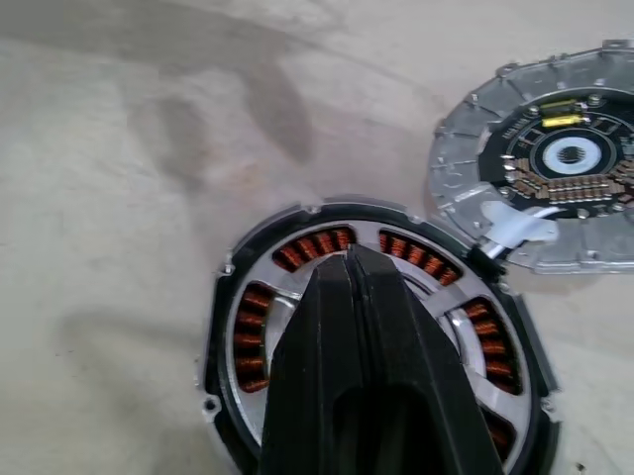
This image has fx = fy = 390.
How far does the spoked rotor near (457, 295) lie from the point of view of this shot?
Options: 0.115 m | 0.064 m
0.115 m
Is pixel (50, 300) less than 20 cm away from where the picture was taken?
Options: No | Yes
Yes
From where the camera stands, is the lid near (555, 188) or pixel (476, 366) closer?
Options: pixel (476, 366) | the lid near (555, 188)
pixel (476, 366)
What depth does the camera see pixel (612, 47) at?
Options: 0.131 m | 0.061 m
0.131 m
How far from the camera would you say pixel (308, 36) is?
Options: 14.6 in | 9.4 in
9.4 in
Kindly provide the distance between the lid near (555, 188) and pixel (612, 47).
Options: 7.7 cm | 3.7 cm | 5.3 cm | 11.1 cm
5.3 cm
